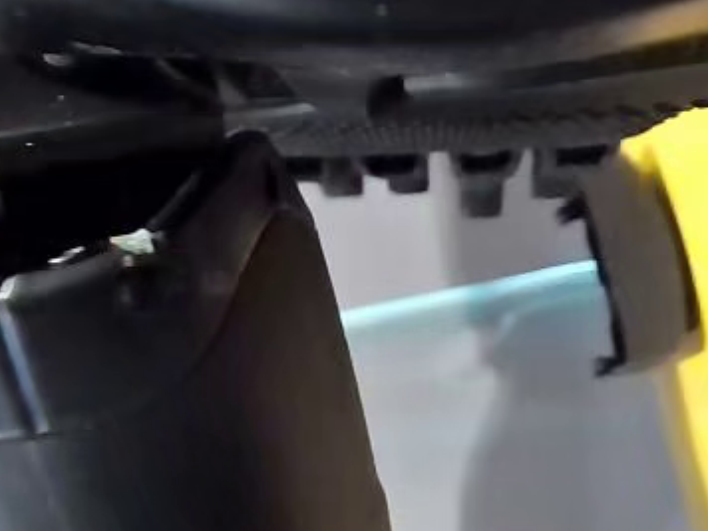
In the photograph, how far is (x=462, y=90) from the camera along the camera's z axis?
72 millimetres

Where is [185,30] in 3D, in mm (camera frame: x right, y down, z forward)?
(-16, -23, 58)

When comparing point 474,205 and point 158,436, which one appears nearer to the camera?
point 158,436

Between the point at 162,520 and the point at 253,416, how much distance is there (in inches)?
0.51

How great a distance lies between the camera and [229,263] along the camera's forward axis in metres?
0.066

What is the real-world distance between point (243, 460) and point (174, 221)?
0.085 ft

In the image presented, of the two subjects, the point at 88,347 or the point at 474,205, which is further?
the point at 474,205

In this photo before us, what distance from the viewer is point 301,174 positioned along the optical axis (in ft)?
0.352

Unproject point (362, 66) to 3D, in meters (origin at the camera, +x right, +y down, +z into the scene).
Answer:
(0.001, -0.020, 0.061)

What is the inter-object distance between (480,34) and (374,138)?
0.110 ft

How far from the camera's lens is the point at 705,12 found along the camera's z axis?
0.055m

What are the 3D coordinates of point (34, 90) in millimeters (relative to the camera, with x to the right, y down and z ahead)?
(-36, -20, 68)

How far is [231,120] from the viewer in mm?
78

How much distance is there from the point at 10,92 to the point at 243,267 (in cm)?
3.3

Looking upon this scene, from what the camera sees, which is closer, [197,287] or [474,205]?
[197,287]

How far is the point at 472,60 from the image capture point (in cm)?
5.9

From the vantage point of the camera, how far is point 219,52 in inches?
2.40

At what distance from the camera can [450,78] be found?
0.070 m

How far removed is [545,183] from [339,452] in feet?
0.197

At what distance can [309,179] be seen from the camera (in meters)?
0.112

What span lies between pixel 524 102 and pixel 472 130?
10mm
